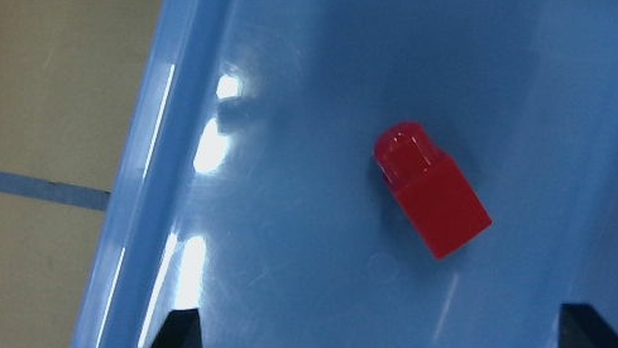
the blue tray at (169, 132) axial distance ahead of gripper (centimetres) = 9.0
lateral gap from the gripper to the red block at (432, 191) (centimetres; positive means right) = 3.0
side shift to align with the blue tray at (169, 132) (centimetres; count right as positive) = -8.1
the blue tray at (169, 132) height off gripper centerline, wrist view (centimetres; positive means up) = 3.8
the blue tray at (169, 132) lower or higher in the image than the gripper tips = higher
